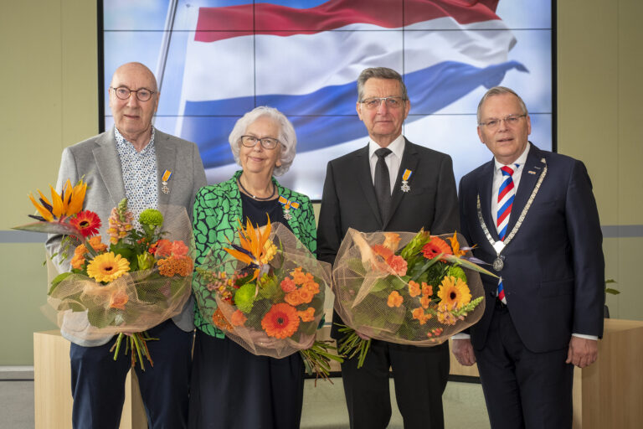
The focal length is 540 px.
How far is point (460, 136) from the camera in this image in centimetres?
554

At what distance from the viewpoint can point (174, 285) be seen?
1.80 m

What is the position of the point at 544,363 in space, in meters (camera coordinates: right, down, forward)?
(0.90, 0.60, 2.19)

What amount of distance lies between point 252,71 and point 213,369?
13.2 feet

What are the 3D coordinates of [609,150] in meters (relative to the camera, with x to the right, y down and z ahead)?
(3.00, -0.67, 5.64)

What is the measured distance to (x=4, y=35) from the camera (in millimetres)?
5414

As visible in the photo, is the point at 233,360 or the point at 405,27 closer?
the point at 233,360

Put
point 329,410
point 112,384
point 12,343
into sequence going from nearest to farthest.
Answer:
point 112,384
point 329,410
point 12,343

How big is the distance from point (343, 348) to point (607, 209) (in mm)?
4592

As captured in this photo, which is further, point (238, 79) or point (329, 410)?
point (238, 79)

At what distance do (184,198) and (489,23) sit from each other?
14.5 feet

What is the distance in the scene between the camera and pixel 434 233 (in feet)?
7.44

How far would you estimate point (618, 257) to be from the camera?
5625 mm

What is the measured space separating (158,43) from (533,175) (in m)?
4.34

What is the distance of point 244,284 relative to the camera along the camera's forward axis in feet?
5.71

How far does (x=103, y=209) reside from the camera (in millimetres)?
2168

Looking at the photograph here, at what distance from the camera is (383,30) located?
18.2ft

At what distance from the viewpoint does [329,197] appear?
241 centimetres

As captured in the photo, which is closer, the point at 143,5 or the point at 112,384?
the point at 112,384

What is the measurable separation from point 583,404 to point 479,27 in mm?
3992

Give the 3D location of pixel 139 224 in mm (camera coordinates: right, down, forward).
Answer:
(-735, 39, 2180)

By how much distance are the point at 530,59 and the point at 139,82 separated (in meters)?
4.53

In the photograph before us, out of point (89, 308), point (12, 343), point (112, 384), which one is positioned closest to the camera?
point (89, 308)
